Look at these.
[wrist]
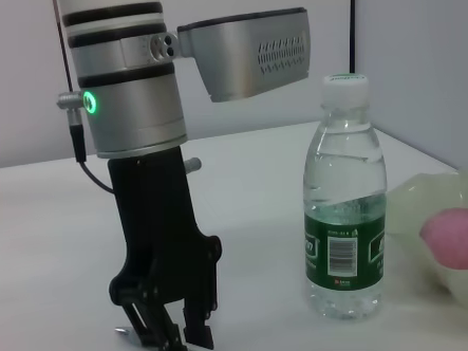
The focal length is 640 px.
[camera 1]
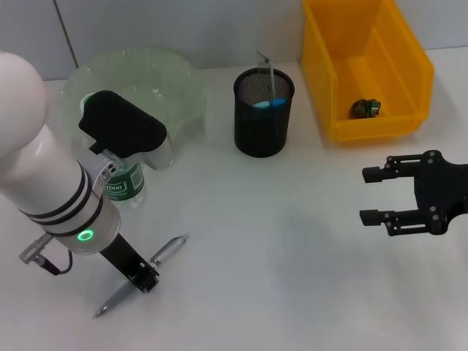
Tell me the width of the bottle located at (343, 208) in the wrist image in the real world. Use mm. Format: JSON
{"answer_mm": 58}
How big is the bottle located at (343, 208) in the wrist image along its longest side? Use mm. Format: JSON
{"answer_mm": 182}
